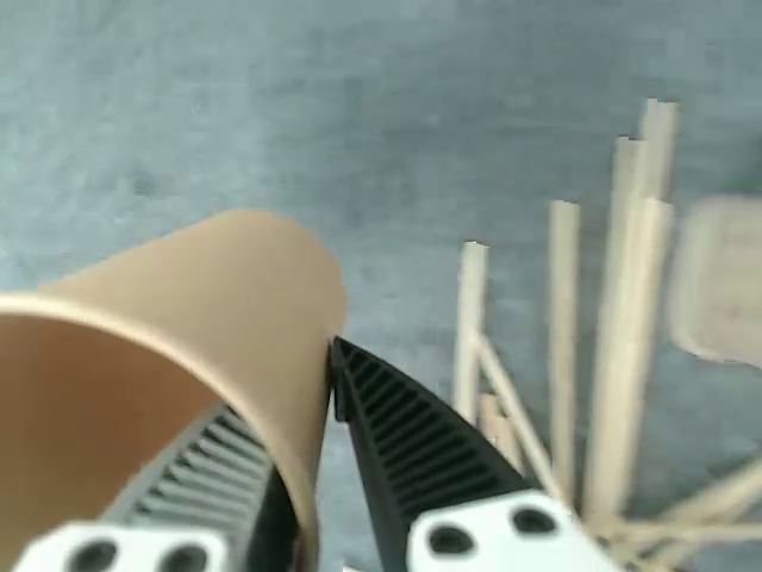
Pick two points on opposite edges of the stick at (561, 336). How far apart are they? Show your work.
True size ≈ 12.9 cm
Endpoints: (559, 484), (564, 201)
Size in pixels = sqrt((564 - 559)^2 + (484 - 201)^2) = 283 px
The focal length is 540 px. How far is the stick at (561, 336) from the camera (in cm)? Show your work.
Depth = focal length * true size / size in pixels = 540 * 12.9 / 283 = 24.6 cm
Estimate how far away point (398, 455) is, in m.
0.097
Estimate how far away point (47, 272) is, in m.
0.265
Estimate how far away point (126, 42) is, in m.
0.241
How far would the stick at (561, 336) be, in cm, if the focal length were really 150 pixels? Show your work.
Depth = focal length * true size / size in pixels = 150 * 12.9 / 283 = 6.8 cm
